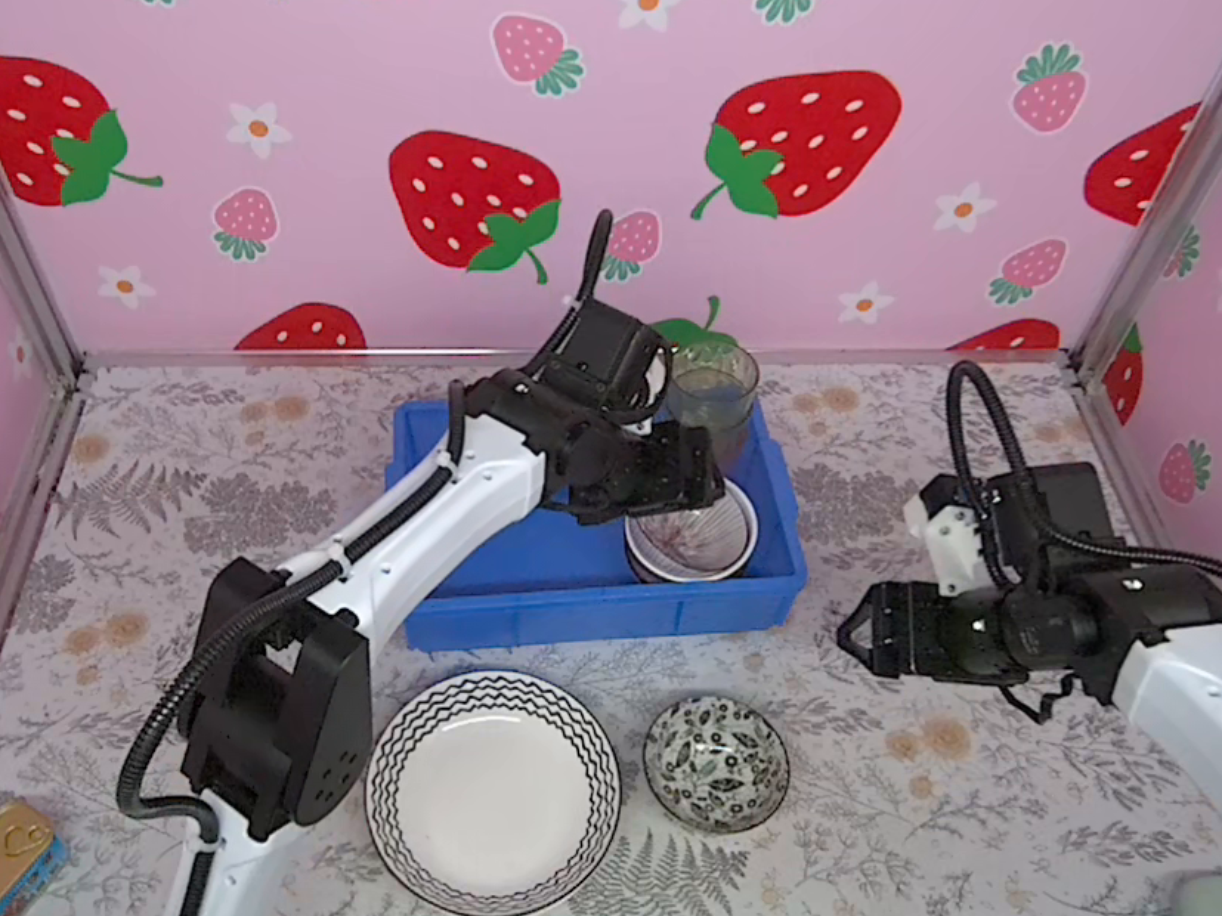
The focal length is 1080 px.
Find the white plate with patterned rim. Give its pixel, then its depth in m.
(491, 792), 0.895 m
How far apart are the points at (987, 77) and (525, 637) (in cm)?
68.4
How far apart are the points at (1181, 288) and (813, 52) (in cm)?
47.8
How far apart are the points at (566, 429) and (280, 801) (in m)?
0.277
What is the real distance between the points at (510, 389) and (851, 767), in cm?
48.6
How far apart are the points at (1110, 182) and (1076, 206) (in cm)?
3.7
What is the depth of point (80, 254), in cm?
116.0
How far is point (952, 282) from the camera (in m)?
1.198
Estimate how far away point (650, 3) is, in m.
0.963
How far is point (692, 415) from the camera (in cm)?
100.0
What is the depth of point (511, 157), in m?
1.086
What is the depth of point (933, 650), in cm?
74.4
